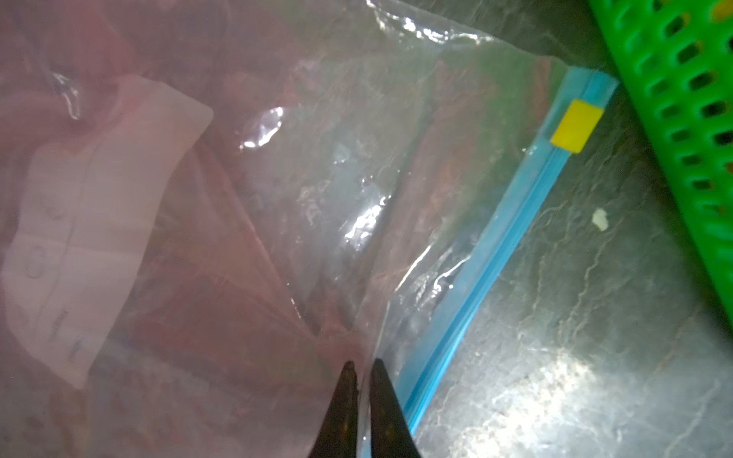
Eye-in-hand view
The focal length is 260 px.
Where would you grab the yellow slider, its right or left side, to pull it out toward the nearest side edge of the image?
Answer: right
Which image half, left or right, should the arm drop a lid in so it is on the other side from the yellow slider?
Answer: left
